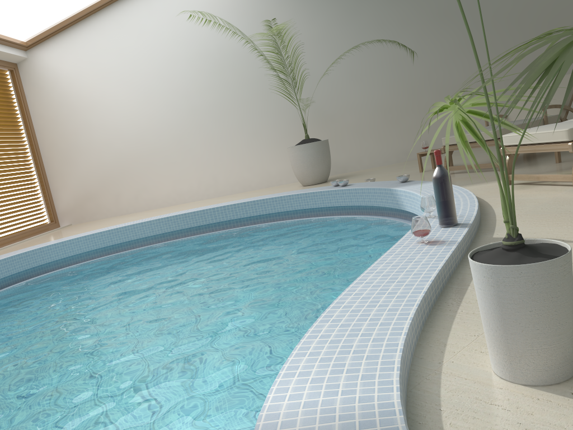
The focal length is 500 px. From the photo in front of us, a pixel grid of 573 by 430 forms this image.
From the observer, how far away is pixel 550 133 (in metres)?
3.69

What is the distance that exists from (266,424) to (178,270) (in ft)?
11.9

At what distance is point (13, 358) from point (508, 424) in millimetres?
2980

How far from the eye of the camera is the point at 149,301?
12.4 ft

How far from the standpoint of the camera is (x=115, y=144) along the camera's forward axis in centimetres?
892

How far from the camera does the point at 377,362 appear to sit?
4.50 feet

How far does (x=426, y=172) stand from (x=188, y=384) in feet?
16.1

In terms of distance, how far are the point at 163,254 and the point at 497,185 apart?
11.8 ft

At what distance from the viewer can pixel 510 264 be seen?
4.02ft

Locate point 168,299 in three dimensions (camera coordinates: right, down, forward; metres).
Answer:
(-0.89, 0.64, 3.73)

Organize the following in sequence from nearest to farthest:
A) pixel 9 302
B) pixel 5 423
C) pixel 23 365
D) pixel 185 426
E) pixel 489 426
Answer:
pixel 489 426 → pixel 185 426 → pixel 5 423 → pixel 23 365 → pixel 9 302

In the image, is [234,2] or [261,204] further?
[234,2]

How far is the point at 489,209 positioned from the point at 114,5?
760cm

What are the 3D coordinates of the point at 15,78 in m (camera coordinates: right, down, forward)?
(-4.77, -2.40, 8.74)

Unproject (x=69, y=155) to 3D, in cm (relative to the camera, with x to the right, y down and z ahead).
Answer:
(-394, -107, 902)

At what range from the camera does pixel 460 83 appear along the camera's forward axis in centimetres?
831

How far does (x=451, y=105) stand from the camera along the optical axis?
4.98 feet

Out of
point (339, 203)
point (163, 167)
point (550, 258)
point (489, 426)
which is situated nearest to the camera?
point (489, 426)

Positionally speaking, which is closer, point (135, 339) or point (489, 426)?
point (489, 426)

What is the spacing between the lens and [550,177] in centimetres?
379

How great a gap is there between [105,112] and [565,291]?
881cm

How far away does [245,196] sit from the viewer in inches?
314
